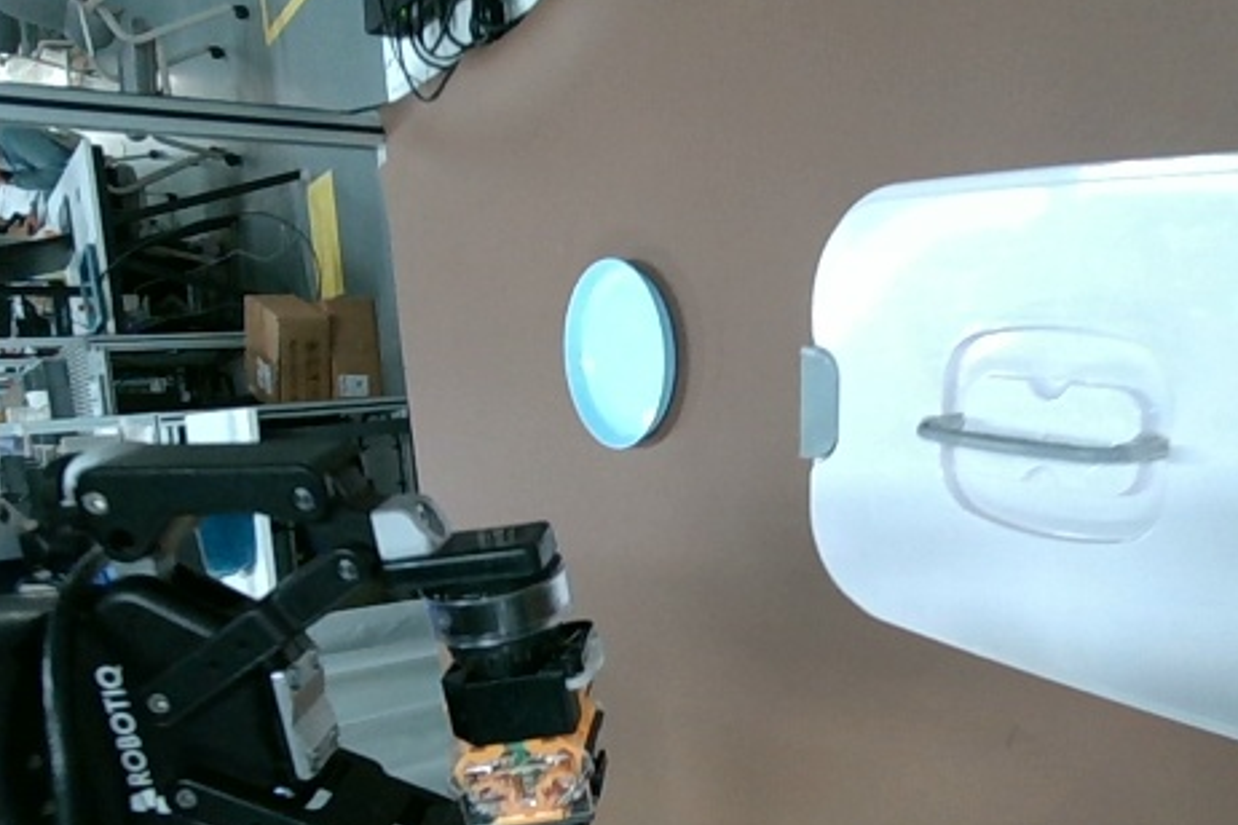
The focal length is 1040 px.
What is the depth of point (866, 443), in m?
0.573
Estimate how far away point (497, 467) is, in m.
1.295
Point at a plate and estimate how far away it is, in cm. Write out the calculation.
Pixel: (620, 344)
Endpoints: (612, 258), (627, 444)
Apparent size = sqrt((627 - 612)^2 + (444 - 258)^2) = 187 px
True size ≈ 18.2 cm
Distance = focal length * true size / apparent size = 1040 * 18.2 / 187 = 101.2 cm
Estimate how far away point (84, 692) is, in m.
0.249
